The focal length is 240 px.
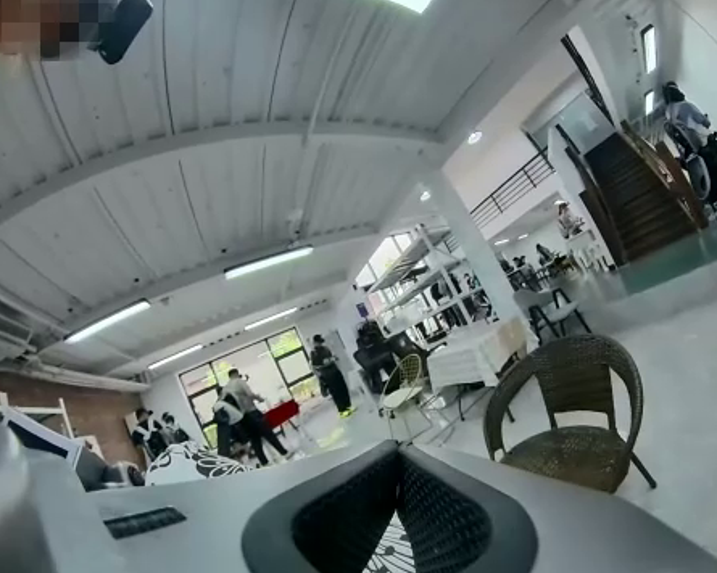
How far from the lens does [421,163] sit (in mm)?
2950

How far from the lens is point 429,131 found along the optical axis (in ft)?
8.43

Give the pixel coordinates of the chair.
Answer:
(576, 425)

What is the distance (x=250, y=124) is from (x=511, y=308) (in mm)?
2953

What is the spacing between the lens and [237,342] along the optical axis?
205.90 inches

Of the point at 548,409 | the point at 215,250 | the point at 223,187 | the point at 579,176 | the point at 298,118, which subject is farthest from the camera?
the point at 579,176

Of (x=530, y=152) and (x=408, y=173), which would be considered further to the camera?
(x=530, y=152)

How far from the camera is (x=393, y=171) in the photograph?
10.121 ft

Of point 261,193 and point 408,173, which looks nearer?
point 261,193

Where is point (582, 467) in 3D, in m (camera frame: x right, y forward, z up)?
(0.584, 0.369, -0.476)

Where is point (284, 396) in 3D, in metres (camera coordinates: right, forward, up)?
(-1.722, 5.091, -2.418)

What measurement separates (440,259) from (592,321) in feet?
5.56

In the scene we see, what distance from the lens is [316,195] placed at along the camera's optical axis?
2929 mm

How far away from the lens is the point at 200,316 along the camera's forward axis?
416.7 centimetres

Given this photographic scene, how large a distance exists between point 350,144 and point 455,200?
4.413ft

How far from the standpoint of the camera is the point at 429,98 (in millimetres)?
2106

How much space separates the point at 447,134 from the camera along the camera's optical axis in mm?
2511

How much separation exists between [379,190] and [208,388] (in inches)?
211.32
